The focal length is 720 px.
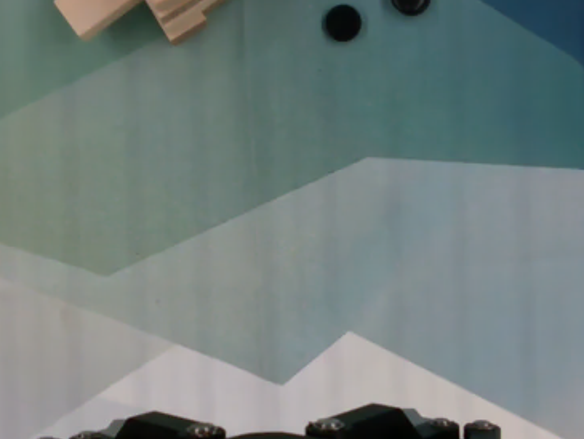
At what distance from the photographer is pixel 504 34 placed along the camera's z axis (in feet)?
1.487

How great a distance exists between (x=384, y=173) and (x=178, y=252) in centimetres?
13.7

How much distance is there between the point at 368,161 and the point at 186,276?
134mm

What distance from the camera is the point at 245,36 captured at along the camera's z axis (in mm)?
447

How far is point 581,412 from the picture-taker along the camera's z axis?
45.7cm

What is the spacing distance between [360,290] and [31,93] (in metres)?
0.237

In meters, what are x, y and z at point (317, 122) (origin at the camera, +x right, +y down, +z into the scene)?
(0.016, -0.060, 0.449)

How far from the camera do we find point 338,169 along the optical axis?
45.0cm

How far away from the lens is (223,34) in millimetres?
446

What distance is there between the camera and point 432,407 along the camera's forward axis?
0.453 metres

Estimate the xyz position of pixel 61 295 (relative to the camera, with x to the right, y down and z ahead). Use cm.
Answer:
(-14.3, 4.7, 44.3)

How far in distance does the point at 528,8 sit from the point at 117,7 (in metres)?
0.249

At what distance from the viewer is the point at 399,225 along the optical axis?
0.451 metres

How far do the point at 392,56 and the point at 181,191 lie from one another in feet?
0.508

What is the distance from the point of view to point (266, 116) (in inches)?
17.62

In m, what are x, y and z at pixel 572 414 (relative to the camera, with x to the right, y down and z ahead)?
(0.175, 0.121, 0.456)

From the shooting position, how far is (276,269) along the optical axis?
0.448 meters

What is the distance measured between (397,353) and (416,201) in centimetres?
9.6
